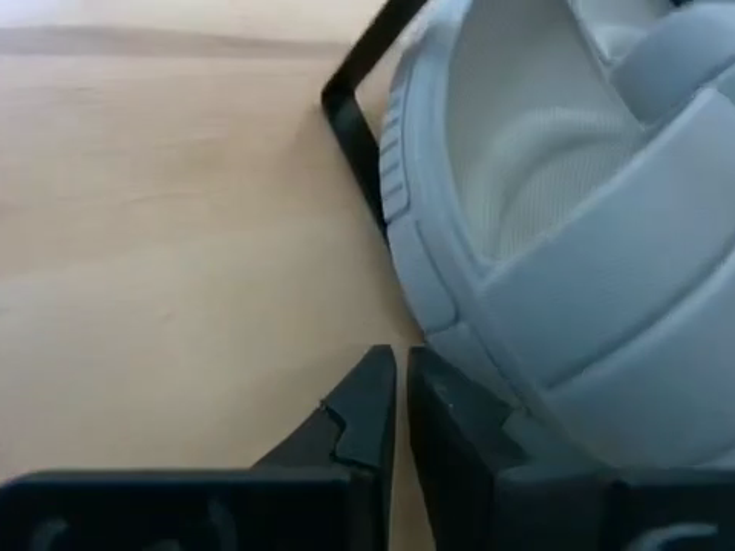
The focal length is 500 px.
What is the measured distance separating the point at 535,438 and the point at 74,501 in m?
0.05

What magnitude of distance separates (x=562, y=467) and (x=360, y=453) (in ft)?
0.08

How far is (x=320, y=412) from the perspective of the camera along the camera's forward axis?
0.07 meters

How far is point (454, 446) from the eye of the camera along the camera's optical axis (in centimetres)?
7.0

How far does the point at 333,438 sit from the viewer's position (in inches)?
2.53

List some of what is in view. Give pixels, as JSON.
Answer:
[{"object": "grey slide", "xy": [596, 230]}]

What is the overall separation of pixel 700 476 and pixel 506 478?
23mm

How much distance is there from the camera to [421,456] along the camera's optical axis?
8.8 cm

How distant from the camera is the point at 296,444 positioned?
0.06 meters

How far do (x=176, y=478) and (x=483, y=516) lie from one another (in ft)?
0.13

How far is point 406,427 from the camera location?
0.10 m

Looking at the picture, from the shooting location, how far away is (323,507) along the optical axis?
34 millimetres

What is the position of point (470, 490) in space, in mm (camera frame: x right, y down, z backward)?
(13, 28, -64)

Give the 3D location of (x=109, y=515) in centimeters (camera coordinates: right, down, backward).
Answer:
(-1.8, 1.7, -3.4)

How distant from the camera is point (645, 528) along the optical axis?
3.6 cm
